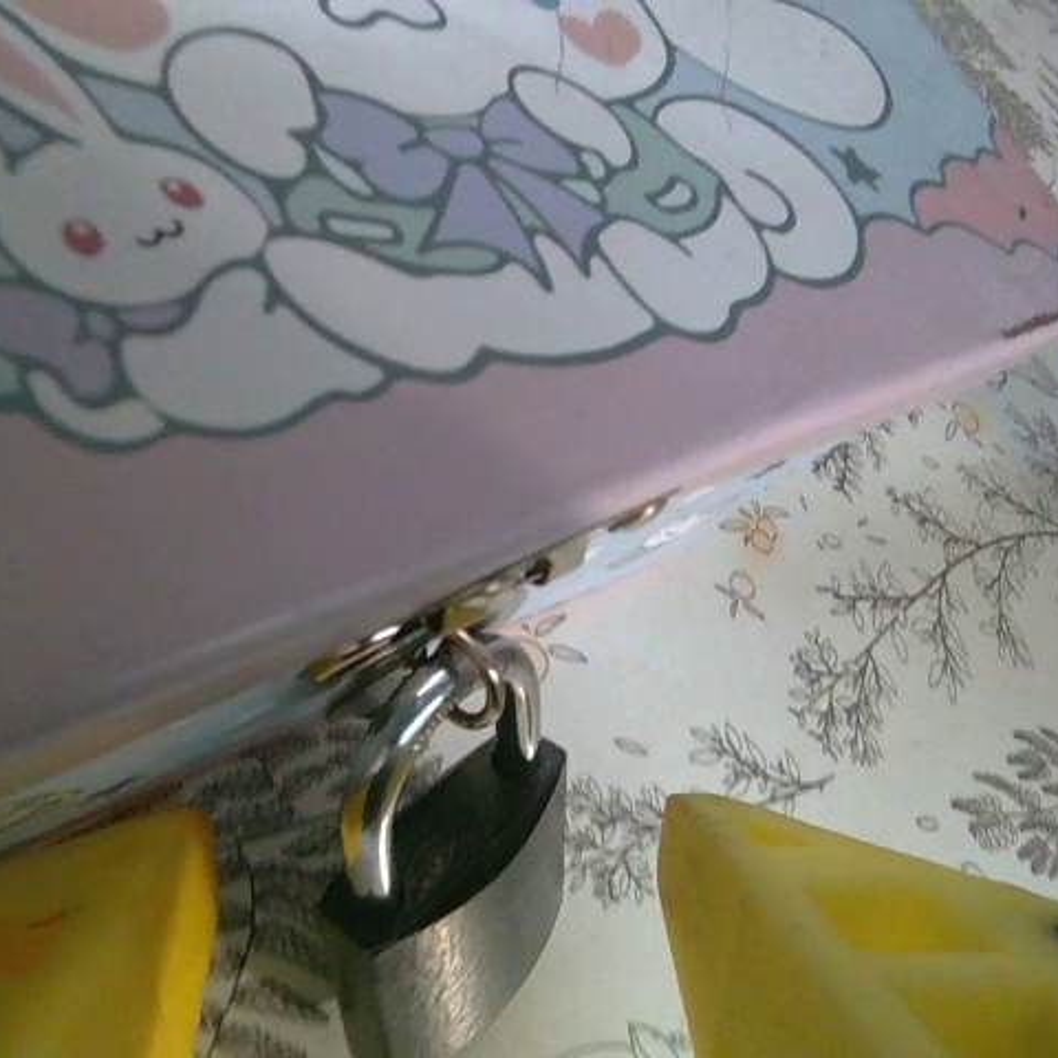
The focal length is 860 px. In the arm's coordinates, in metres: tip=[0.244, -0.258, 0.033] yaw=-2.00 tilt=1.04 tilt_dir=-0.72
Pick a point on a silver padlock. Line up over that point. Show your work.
Silver padlock: at (448, 893)
Where the gripper would land: (438, 844)
Gap right in the picture ≈ -0.001 m
Gap up in the picture ≈ -0.006 m
Picture right, in the arm's axes = (cos(yaw), sin(yaw)) = (cos(-2.00), sin(-2.00)) = (-0.416, -0.909)
Picture up, in the arm's axes = (-sin(yaw), cos(yaw)) = (0.909, -0.416)
Move = gap right · picture right + gap up · picture up = -0.001 · (-0.416, -0.909) + (-0.006) · (0.909, -0.416) = (-0.005, 0.003) m
Target = tip + move = (0.244, -0.258) + (-0.005, 0.003) = (0.239, -0.255) m
Distance to move = √((-0.005)² + 0.003²) = 0.006 m
Already lined up (within 0.02 m)? 0.006 < 0.02, so yes
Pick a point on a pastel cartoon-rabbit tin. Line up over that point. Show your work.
Pastel cartoon-rabbit tin: at (373, 441)
Where the gripper would land: (438, 844)
Gap right in the picture ≈ -0.028 m
Gap up in the picture ≈ 0.015 m
Picture right, in the arm's axes = (cos(yaw), sin(yaw)) = (cos(-2.00), sin(-2.00)) = (-0.416, -0.909)
Picture up, in the arm's axes = (-sin(yaw), cos(yaw)) = (0.909, -0.416)
Move = gap right · picture right + gap up · picture up = -0.028 · (-0.416, -0.909) + 0.015 · (0.909, -0.416) = (0.025, 0.019) m
Target = tip + move = (0.244, -0.258) + (0.025, 0.019) = (0.269, -0.239) m
Distance to move = √(0.025² + 0.019²) = 0.031 m
Already lined up (within 0.02 m)? 0.031 ≥ 0.02, so no
